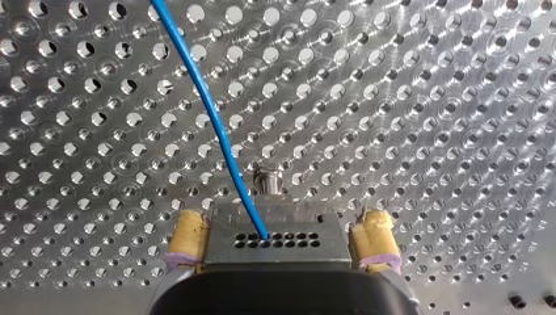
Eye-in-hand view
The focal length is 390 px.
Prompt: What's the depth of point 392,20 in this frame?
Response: I'd say 21.6 centimetres.

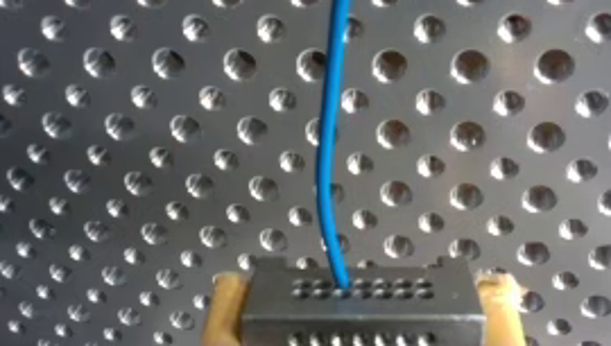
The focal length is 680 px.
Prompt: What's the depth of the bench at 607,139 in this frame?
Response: I'd say 17.1 centimetres.

